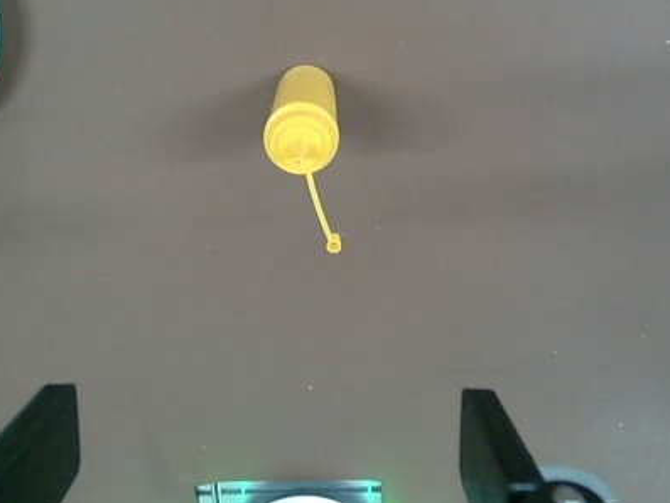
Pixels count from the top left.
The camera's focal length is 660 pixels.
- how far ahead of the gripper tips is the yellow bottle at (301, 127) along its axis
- Around 248 mm forward.
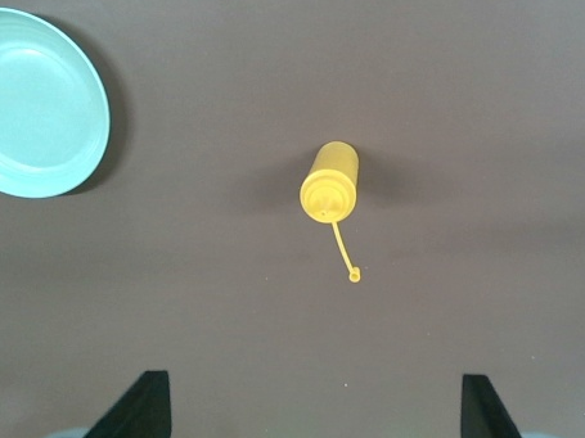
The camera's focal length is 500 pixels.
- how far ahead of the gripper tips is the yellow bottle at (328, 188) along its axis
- Around 254 mm forward.
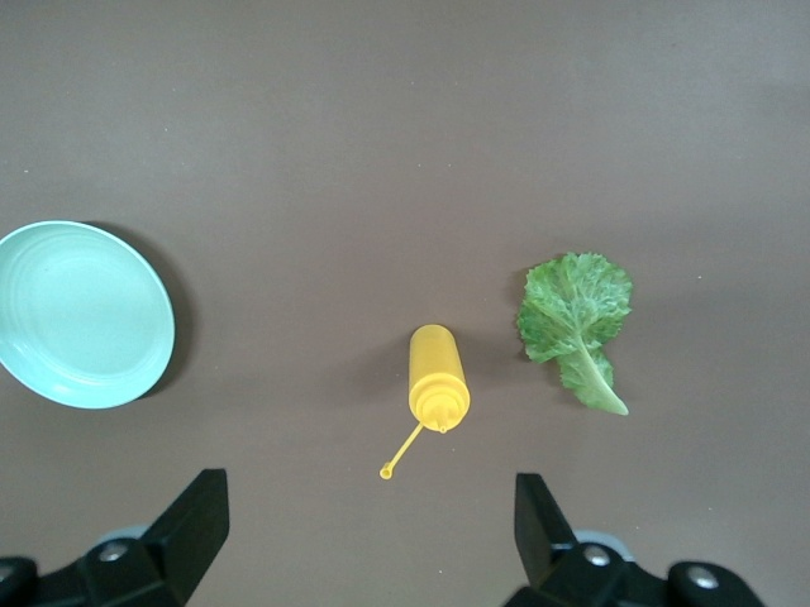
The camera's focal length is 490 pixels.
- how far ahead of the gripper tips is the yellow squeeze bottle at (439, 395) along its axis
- Around 206 mm forward.
